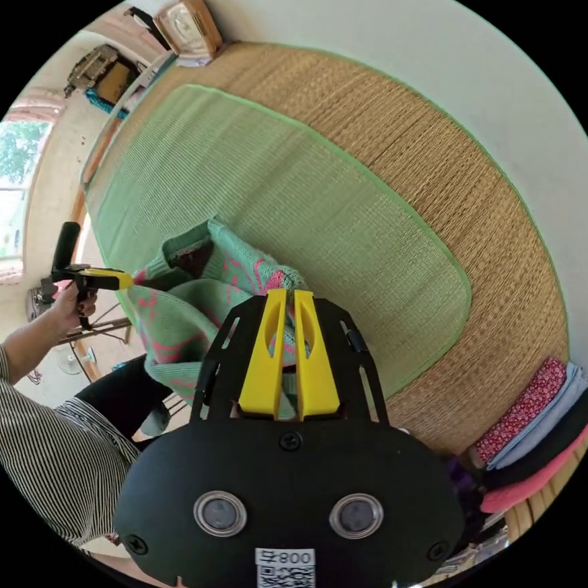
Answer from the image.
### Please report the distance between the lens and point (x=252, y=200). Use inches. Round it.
Maybe 12 in.

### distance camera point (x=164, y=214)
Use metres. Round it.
Point (x=164, y=214) sits about 0.37 m away.

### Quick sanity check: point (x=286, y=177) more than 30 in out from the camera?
No

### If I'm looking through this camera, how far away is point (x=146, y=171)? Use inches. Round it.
Depth: 15 in.

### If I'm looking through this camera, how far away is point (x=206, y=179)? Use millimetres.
I'd say 332 mm.

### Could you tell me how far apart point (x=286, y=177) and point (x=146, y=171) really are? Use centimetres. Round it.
Looks like 46 cm.

